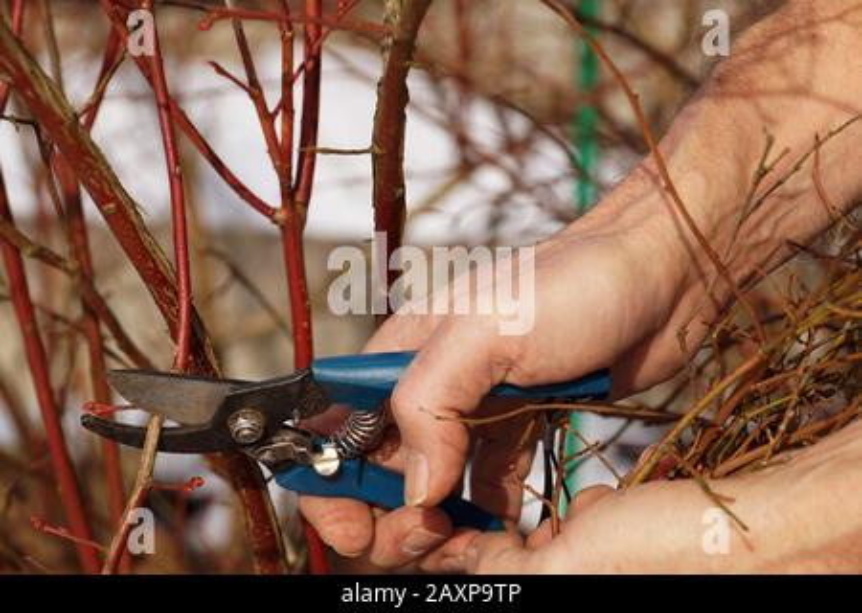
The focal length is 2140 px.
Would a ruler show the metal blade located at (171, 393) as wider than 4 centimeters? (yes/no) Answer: No.
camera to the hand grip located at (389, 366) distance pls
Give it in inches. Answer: 32.5 inches.
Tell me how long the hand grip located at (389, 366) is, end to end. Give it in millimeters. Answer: 114 millimeters.
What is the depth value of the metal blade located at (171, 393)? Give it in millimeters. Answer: 823 millimeters.
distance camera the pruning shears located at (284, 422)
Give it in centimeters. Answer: 84.6 centimeters.
